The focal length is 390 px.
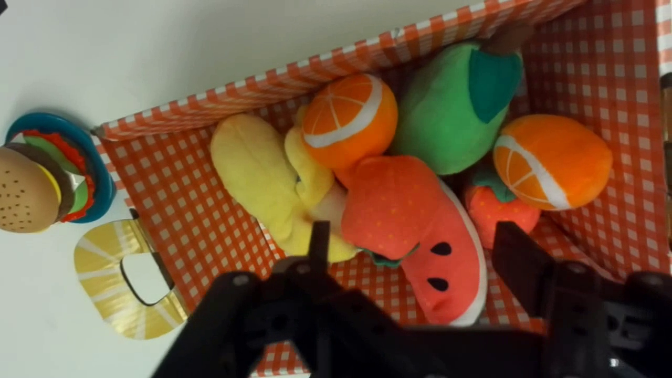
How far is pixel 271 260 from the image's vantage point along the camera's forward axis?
32.0 centimetres

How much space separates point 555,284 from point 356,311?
57 millimetres

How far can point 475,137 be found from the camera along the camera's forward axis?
0.672 feet

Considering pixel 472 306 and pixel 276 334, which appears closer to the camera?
pixel 276 334

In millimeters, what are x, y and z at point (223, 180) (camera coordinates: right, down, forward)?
(-75, -6, 251)

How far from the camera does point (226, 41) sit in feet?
0.889

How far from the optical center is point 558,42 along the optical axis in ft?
0.678

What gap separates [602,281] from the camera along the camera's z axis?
0.121 m

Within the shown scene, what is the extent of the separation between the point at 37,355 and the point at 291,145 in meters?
0.429

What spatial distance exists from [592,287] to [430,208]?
0.094 metres

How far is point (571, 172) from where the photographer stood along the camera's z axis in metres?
0.186

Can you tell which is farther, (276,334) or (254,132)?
(254,132)

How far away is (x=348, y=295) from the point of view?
99 millimetres

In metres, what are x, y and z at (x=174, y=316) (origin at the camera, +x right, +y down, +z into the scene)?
(-0.102, 0.079, 0.240)

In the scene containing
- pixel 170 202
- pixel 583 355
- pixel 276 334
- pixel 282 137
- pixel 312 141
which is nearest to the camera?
pixel 583 355

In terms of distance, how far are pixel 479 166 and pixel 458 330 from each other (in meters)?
0.164

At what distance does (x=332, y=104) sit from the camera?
0.666 ft

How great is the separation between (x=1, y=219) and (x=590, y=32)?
38.0 cm

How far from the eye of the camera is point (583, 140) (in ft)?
0.622

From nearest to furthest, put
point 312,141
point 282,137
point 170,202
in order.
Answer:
point 312,141
point 170,202
point 282,137

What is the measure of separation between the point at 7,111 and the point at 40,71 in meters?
0.053

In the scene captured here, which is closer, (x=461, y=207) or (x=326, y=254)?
(x=326, y=254)

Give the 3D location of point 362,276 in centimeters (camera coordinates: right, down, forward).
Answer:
(1.9, 6.7, 29.9)
